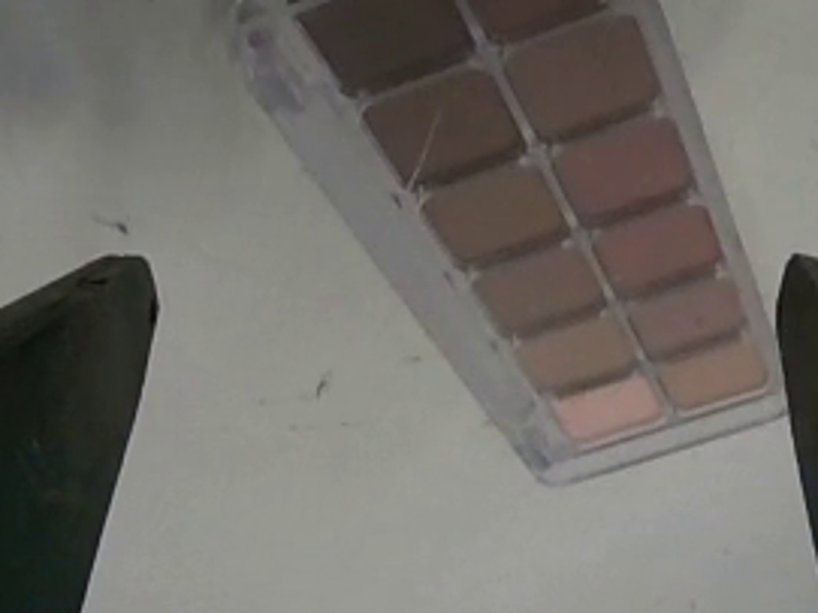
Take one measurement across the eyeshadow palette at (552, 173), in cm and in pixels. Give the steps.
Actual size ≈ 5.5 cm
Edges: (365, 244), (695, 120)
Size in pixels = √((695 − 365)² + (244 − 120)²) = 353 px
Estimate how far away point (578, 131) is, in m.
0.175
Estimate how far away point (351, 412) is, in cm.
22.7
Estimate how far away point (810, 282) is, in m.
0.134
